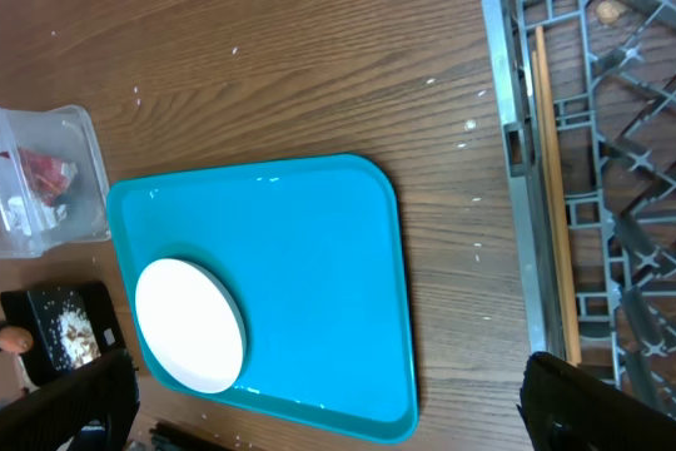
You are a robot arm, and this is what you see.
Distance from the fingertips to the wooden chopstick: 10 in.
